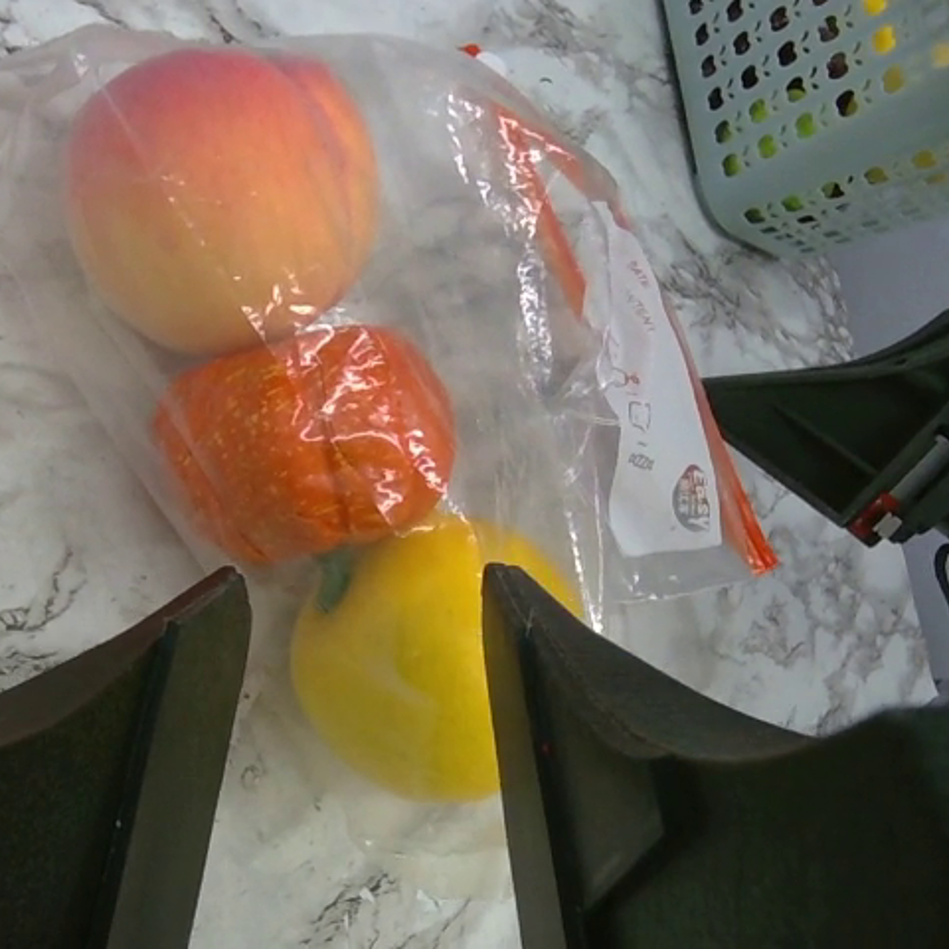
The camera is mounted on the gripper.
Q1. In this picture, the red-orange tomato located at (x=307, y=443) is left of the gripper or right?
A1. left

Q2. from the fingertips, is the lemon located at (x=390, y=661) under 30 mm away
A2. no

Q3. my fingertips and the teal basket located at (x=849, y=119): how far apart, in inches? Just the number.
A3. 17.0

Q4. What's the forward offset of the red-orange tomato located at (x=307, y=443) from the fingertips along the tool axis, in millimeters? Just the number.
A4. 34

